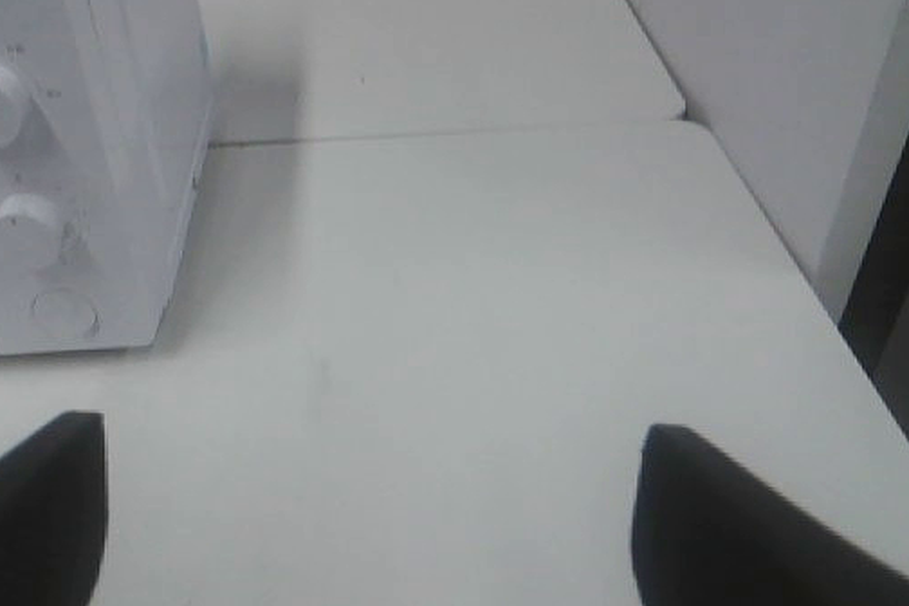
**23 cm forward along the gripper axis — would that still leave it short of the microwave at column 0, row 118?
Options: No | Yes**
Yes

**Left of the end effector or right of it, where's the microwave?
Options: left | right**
left

